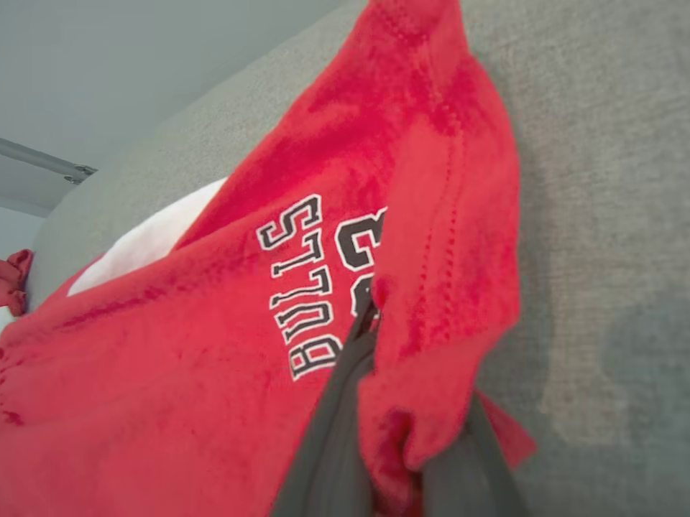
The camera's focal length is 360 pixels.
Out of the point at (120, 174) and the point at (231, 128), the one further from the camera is the point at (120, 174).
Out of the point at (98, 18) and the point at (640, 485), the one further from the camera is the point at (98, 18).
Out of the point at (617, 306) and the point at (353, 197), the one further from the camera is the point at (353, 197).
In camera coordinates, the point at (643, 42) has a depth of 9 centimetres.
